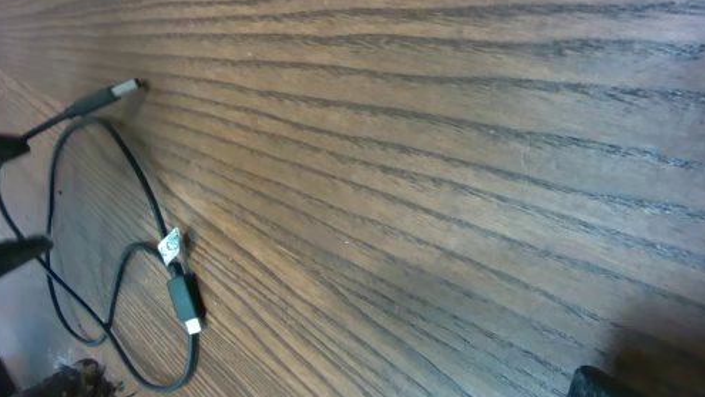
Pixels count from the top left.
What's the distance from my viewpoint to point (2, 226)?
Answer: 460 mm from the camera.
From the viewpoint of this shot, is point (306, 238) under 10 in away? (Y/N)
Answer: Y
